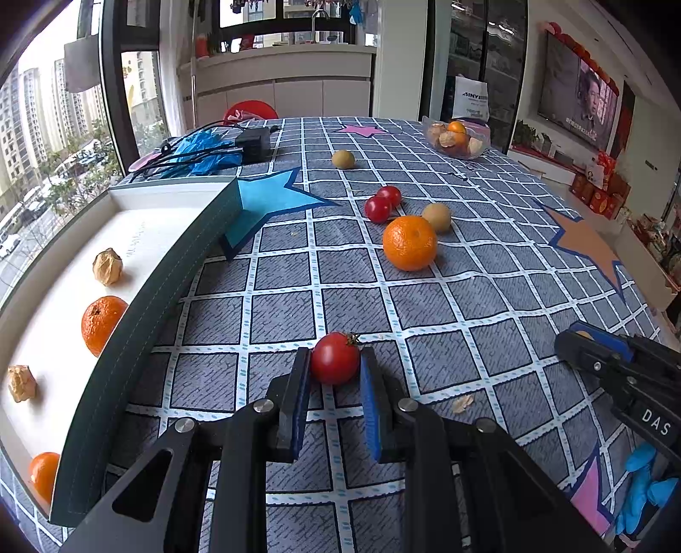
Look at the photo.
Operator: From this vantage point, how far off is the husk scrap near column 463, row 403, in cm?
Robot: 11.0 cm.
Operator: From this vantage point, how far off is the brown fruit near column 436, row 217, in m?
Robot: 0.194 m.
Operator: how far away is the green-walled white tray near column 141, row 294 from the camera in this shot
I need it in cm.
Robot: 11.2 cm.
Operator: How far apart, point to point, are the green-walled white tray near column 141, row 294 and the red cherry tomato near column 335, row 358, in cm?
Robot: 10.7 cm.
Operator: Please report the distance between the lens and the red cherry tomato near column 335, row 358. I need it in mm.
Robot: 109 mm.
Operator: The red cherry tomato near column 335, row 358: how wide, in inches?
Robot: 0.9 in.
